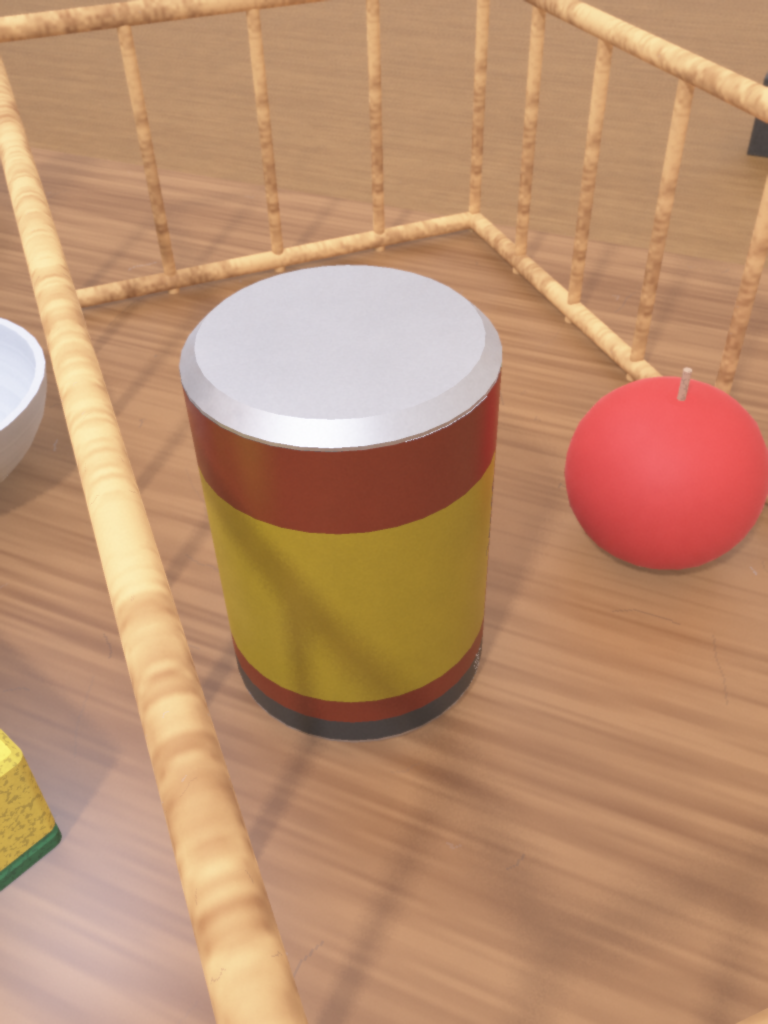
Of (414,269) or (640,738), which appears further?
(414,269)

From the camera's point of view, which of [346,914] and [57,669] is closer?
[346,914]

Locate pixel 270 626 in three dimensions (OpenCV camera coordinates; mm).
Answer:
(-28, 28, 235)

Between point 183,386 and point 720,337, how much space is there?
28.6cm

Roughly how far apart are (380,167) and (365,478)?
0.994 feet

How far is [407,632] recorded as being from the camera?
0.23 meters

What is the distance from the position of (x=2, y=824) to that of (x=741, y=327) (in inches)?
10.60

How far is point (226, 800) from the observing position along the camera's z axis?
0.11 metres

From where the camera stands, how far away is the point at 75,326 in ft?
0.62

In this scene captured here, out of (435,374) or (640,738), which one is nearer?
(435,374)

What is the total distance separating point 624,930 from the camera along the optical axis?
0.732ft

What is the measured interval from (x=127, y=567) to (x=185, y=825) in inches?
1.72

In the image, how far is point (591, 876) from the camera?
23.3 centimetres

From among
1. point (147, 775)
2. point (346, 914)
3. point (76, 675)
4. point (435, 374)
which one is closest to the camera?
point (435, 374)

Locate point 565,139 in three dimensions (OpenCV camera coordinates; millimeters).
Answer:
(543, -1115, 2835)

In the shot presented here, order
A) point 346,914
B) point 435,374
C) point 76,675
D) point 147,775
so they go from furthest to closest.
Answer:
1. point 76,675
2. point 147,775
3. point 346,914
4. point 435,374

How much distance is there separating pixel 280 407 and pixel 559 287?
10.62 inches

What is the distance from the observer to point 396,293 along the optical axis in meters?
0.23

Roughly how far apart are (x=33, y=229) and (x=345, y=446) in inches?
3.84

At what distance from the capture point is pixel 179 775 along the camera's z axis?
0.11 m

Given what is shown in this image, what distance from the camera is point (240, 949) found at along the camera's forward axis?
0.10m

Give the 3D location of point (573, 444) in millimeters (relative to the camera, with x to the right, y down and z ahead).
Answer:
(60, -21, 299)

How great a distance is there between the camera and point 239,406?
196mm
